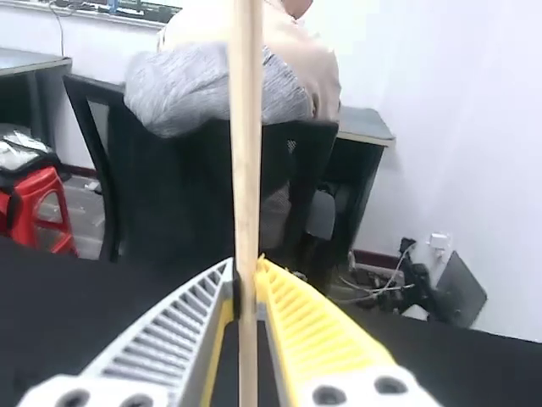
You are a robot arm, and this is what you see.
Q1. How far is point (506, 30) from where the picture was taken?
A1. 1220 mm.

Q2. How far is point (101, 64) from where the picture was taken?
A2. 1686 mm.

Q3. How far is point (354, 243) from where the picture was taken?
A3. 1789 mm.

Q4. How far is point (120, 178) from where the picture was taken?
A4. 680 mm.

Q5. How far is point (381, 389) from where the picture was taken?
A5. 75 mm.

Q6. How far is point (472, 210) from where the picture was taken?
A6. 1298 mm.

